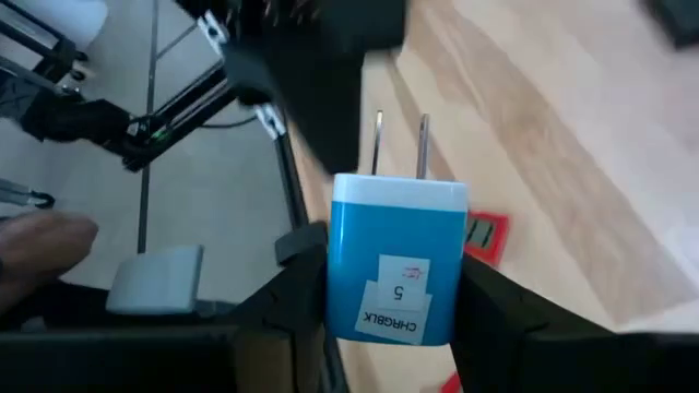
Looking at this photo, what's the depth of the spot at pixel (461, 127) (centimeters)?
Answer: 31.0 centimeters
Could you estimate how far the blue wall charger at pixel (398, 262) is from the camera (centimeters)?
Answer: 8.0 centimeters
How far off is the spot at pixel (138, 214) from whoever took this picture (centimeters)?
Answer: 211.0 centimeters
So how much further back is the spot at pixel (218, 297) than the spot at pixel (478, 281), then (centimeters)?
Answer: 148.1 centimeters
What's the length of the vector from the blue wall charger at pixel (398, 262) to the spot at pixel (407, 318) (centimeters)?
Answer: 1.3 centimeters
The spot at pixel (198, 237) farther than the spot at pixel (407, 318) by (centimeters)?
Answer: 169.2 centimeters
